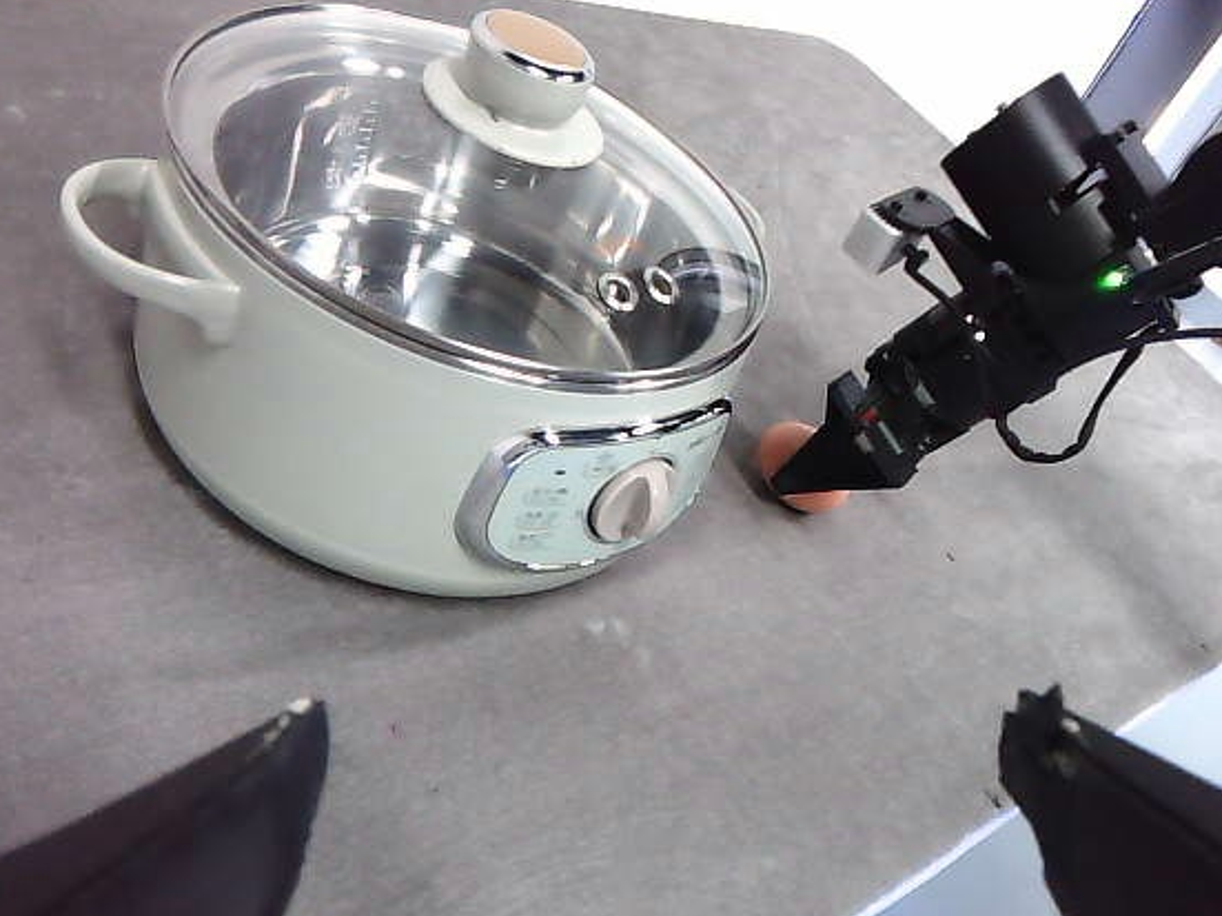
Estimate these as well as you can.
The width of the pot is 244 millimeters.
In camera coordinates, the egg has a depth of 550 millimeters.
